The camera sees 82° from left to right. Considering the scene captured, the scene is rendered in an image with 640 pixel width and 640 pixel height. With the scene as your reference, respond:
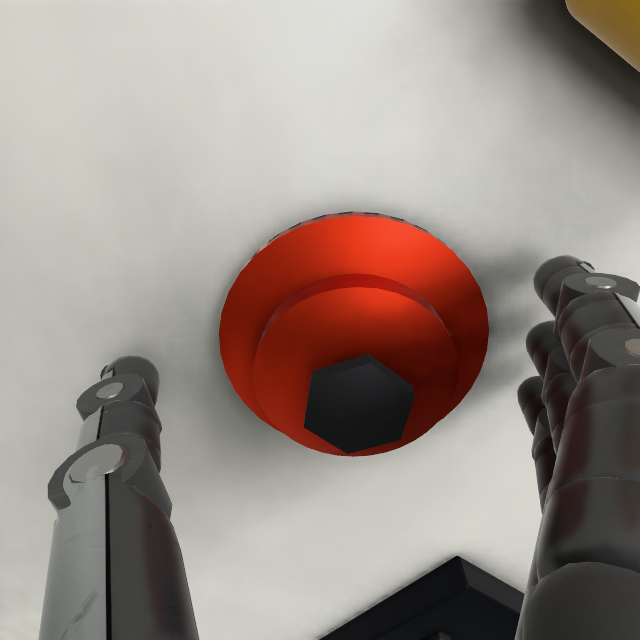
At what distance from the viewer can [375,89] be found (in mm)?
113

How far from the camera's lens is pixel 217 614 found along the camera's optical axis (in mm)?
252

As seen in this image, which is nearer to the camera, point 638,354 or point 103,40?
point 638,354

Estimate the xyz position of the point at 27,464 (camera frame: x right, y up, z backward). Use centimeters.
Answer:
(-15.1, -7.5, -19.1)

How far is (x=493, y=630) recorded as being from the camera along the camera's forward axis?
0.218 m

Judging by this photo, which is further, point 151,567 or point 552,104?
point 552,104

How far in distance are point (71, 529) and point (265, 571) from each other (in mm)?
194

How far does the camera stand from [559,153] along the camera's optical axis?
119 mm

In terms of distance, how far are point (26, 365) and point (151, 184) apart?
0.341 ft

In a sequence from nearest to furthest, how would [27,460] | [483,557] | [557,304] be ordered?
[557,304] → [27,460] → [483,557]

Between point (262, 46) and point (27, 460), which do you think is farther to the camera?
point (27, 460)

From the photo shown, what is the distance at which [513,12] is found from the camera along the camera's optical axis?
0.104m

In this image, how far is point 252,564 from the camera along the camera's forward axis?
0.738 ft

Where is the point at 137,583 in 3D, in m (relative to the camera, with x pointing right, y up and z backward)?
(-0.030, -0.044, -0.061)

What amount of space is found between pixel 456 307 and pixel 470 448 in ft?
0.274

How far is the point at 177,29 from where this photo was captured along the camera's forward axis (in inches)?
4.22

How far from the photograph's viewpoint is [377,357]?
11.7 cm

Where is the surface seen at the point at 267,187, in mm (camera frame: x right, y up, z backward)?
(-18, 45, -126)

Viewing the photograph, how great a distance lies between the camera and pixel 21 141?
0.122 m

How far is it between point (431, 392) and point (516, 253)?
0.197 feet

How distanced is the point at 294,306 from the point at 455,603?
204 millimetres

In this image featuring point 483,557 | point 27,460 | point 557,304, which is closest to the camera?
point 557,304

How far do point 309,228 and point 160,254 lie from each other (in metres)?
0.058
